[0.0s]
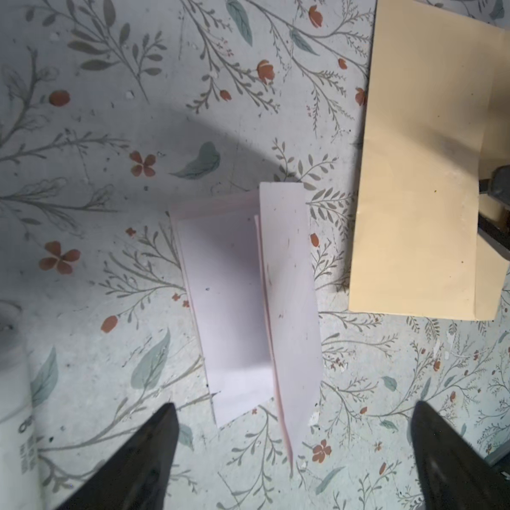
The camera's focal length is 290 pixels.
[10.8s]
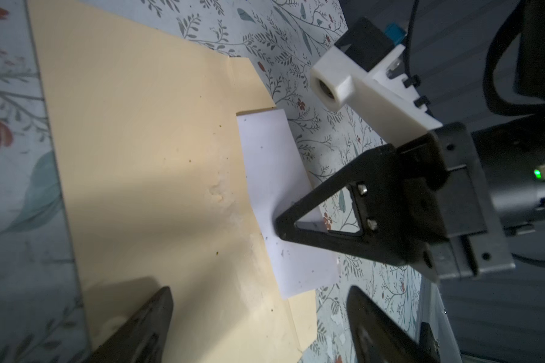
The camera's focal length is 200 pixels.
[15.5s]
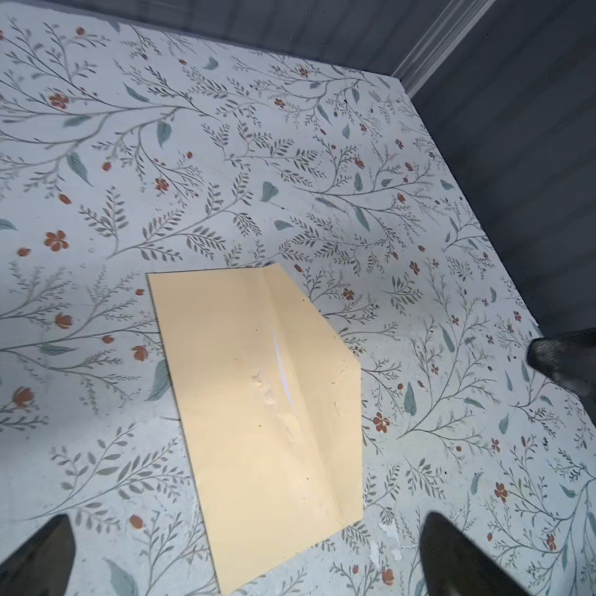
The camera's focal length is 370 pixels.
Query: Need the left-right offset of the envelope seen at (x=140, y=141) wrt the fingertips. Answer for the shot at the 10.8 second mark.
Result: 6.0 cm to the left
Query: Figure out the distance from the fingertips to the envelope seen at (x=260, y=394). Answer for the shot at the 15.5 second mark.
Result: 20.2 cm
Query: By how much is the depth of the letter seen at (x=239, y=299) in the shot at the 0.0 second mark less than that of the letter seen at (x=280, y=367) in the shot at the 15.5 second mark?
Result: 13.6 cm
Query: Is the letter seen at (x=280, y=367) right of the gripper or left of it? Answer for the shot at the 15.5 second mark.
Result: right
